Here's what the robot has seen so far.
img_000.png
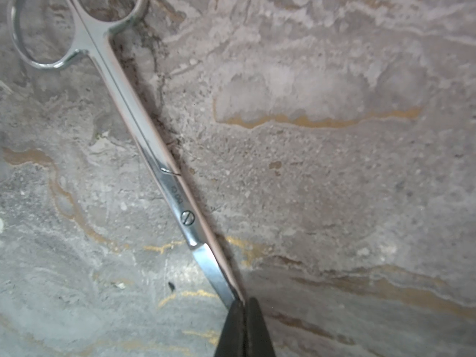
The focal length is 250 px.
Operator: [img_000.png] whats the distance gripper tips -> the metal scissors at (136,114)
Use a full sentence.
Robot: From the end effector fingertips to the metal scissors at (136,114) it is 82 millimetres.
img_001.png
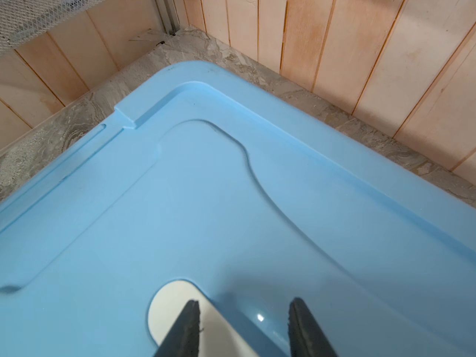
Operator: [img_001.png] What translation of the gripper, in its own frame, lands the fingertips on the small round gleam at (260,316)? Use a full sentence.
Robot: Along the gripper's own axes, the small round gleam at (260,316) is offset from the fingertips by 8 millimetres right, 10 millimetres down and 5 millimetres forward.
